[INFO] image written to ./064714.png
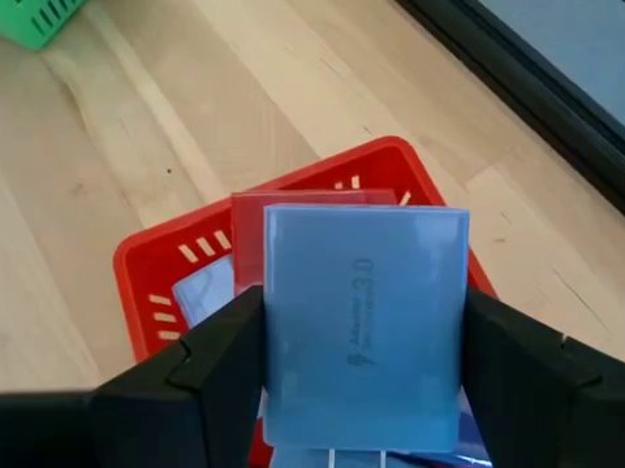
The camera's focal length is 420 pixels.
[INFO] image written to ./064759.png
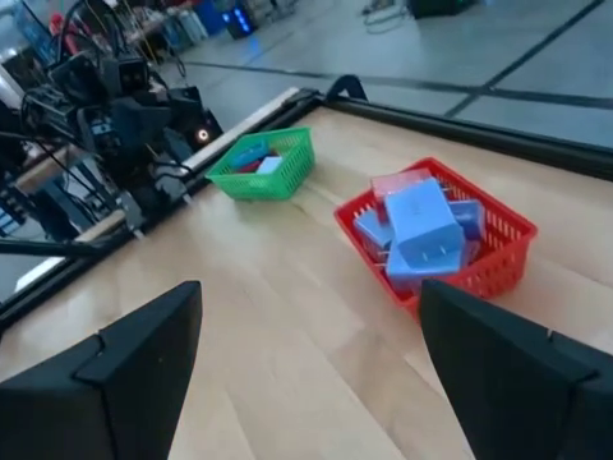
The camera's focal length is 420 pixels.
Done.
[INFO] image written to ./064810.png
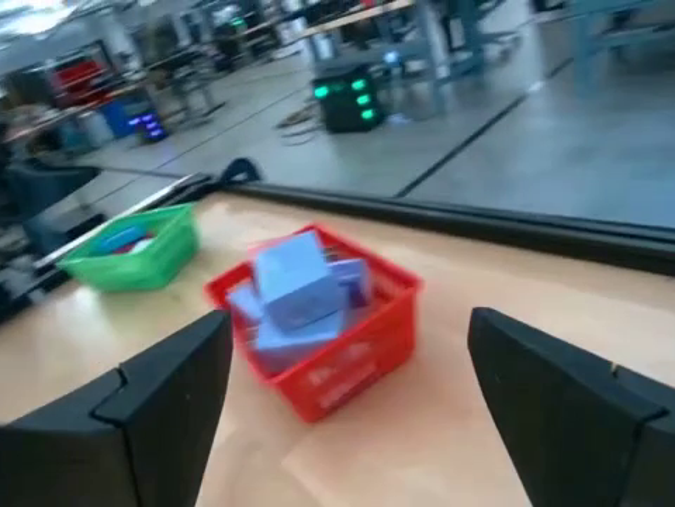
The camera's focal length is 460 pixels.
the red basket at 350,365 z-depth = 27.4 cm
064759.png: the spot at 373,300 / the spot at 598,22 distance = 264.1 cm
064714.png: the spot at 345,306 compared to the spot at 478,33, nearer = The spot at 345,306
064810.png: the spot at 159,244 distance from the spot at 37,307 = 23.7 cm
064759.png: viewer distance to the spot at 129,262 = 67.2 cm
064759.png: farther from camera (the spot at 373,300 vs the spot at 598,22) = The spot at 598,22
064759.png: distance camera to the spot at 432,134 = 55.5 cm
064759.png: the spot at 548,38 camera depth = 235.5 cm
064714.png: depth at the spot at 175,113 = 23.6 cm
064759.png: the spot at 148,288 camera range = 58.3 cm
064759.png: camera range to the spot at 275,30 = 550.2 cm
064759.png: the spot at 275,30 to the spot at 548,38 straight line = 395.0 cm
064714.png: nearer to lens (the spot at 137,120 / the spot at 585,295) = The spot at 585,295
